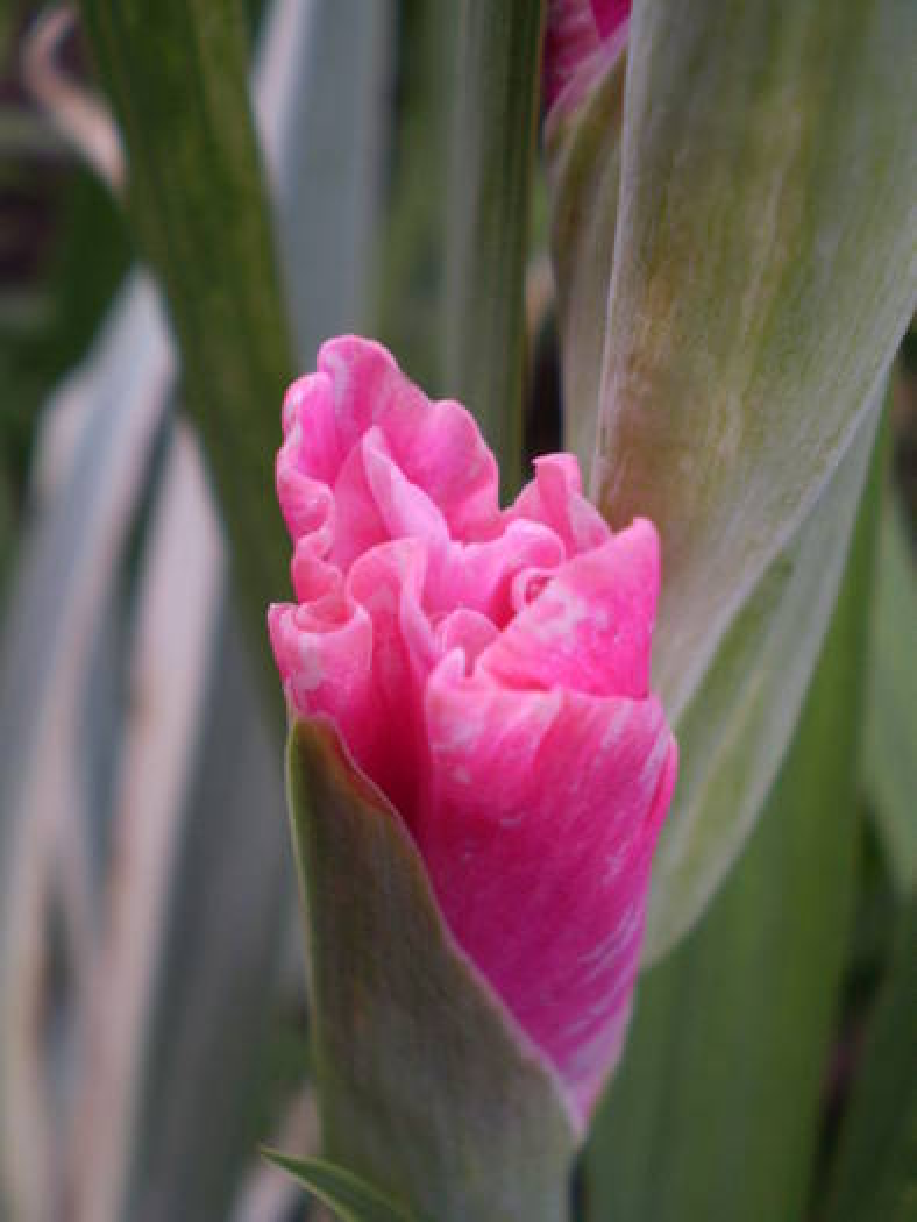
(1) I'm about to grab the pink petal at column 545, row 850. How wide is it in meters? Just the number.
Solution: 0.015
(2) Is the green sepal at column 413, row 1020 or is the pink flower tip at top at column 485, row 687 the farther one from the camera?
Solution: green sepal
